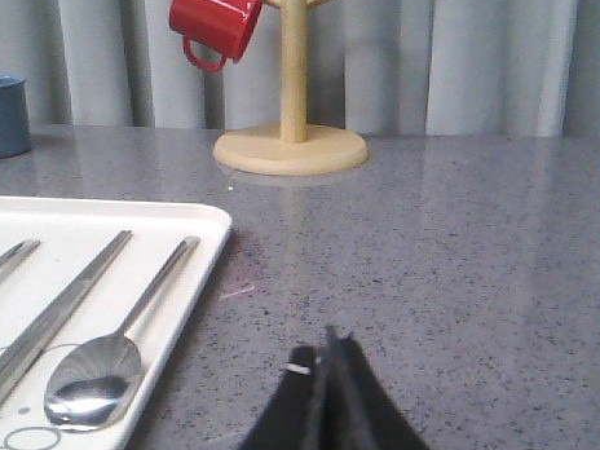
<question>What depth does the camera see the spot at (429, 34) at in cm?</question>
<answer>66.3 cm</answer>
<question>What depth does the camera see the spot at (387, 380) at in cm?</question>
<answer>28.1 cm</answer>
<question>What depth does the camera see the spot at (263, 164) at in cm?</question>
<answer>56.6 cm</answer>
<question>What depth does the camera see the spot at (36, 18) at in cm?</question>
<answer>71.8 cm</answer>
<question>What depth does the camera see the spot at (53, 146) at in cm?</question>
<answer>63.9 cm</answer>
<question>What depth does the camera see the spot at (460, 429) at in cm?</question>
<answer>25.2 cm</answer>
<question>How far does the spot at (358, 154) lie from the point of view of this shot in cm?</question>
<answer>59.6 cm</answer>
